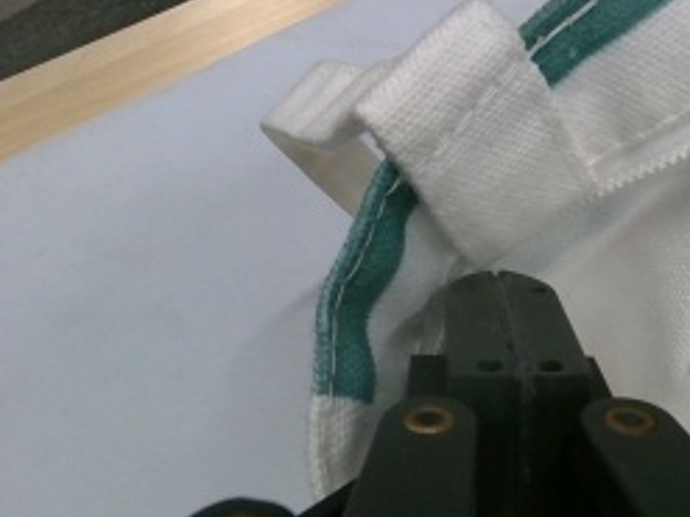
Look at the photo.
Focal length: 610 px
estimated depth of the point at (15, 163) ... 31.6 centimeters
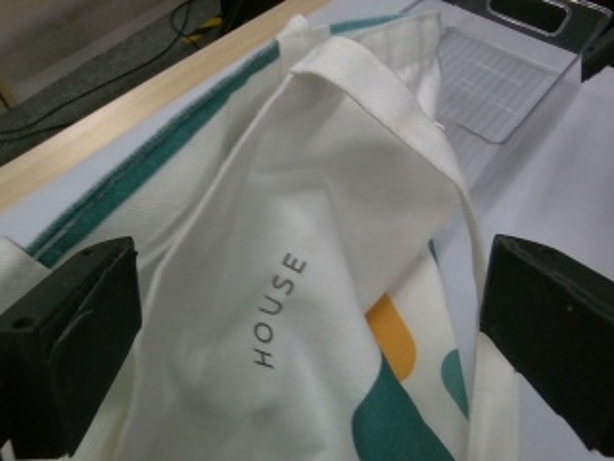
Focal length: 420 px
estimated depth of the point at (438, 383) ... 28.1 centimeters
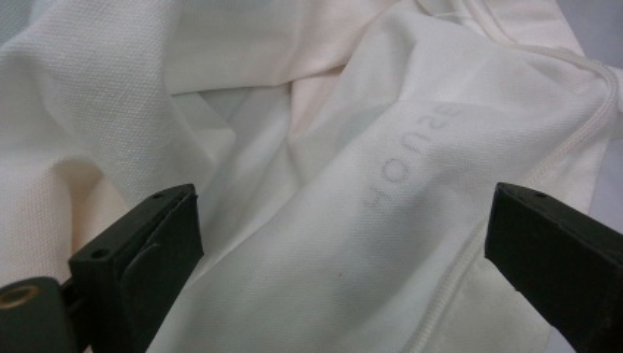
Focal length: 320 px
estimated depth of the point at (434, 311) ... 11.3 centimeters
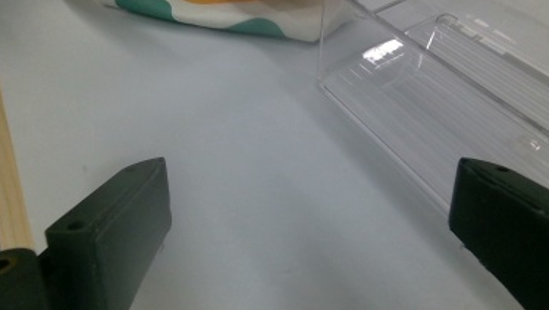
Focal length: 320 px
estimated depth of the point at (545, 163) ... 19.0 centimeters
